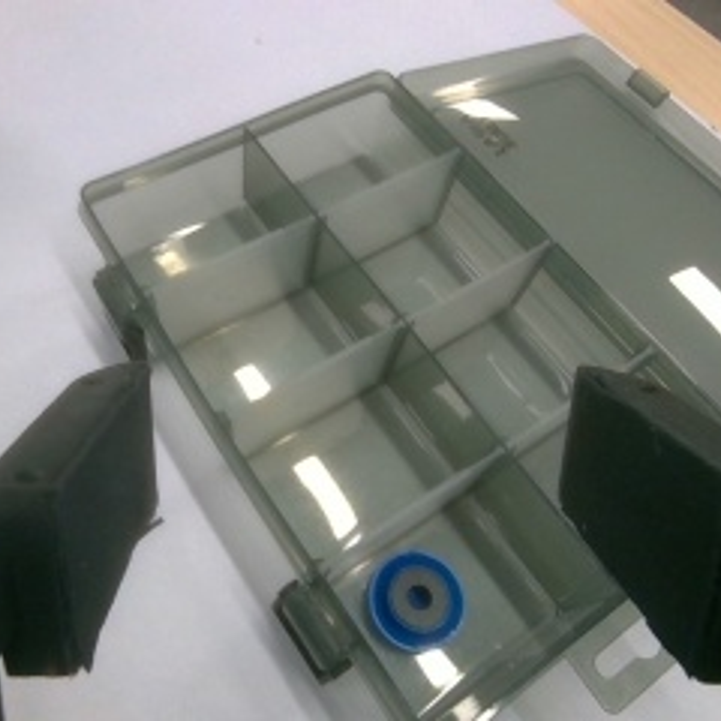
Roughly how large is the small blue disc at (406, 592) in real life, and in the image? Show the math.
Physical size ≈ 2.8 cm
Endpoints: (381, 567), (451, 637)
Size in the image = √((451 - 381)² + (637 - 567)²) = 99 px
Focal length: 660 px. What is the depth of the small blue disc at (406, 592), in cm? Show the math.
Depth = focal length × physical size / size in the image = 660 × 2.8 / 99 = 18.7 cm
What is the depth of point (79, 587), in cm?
7.1
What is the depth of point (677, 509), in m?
0.07
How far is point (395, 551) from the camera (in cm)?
20.6
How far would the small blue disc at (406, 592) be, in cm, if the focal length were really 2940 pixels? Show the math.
Depth = focal length × physical size / size in the image = 2940 × 2.8 / 99 = 83.2 cm
